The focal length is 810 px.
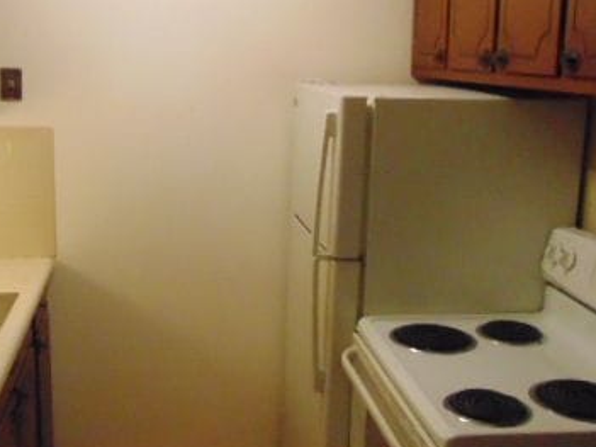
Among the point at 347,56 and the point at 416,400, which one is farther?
the point at 347,56

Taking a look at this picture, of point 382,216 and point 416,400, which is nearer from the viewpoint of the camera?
point 416,400

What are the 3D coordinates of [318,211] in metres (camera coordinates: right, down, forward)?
(0.06, -0.04, 2.50)

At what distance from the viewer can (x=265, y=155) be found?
304 centimetres

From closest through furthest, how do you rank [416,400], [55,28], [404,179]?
[416,400]
[404,179]
[55,28]

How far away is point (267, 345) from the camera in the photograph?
321cm

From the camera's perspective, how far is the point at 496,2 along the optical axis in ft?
7.56

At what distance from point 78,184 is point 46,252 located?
0.92 ft

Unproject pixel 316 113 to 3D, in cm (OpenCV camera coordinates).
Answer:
(6, -35, 256)

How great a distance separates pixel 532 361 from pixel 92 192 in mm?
1634

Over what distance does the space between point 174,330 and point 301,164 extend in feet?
2.83

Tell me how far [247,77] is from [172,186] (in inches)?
19.2

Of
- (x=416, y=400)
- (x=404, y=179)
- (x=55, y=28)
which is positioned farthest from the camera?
(x=55, y=28)

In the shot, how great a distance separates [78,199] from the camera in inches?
116

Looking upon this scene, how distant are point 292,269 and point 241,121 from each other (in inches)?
22.6

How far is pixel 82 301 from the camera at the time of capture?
304 cm

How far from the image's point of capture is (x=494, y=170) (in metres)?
2.38

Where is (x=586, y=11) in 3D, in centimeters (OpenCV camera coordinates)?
(64, -48, 188)

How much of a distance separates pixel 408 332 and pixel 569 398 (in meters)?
0.50

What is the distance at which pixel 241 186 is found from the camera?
305cm

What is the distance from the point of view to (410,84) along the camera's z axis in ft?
9.97

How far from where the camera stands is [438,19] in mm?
2733

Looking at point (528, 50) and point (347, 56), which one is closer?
point (528, 50)
